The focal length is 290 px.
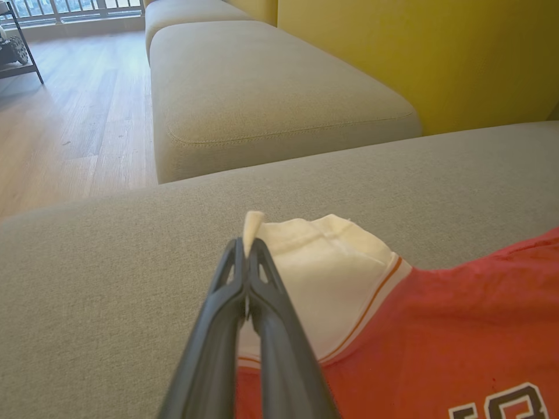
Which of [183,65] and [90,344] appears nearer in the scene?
[90,344]

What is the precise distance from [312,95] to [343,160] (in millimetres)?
269

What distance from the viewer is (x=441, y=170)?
375mm

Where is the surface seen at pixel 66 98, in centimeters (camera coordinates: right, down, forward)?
(-122.5, -64.9, 151.0)

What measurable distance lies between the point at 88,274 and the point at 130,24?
3689 millimetres

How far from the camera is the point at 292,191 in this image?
13.07 inches

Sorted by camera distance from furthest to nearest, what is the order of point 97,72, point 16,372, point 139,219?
point 97,72, point 139,219, point 16,372

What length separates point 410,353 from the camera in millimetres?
192

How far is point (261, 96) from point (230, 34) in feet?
2.119

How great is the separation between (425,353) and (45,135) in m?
1.574

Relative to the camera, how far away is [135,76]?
182.3 centimetres

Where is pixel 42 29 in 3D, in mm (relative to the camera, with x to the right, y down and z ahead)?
(-2457, -1900, 2677)

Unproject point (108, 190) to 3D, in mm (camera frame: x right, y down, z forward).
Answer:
(-579, -68, 903)

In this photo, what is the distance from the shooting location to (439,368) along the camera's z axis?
187mm

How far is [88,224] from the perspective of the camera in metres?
0.282

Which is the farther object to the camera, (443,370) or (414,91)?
(414,91)

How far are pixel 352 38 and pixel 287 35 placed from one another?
34.8 centimetres

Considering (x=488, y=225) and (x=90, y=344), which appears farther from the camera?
(x=488, y=225)

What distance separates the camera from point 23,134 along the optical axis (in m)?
1.176

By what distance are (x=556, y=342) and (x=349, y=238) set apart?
17.8 centimetres

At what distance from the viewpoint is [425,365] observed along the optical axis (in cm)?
18.7

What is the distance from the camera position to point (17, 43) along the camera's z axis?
1.948 meters

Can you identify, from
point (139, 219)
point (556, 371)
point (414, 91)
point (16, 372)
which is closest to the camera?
point (16, 372)
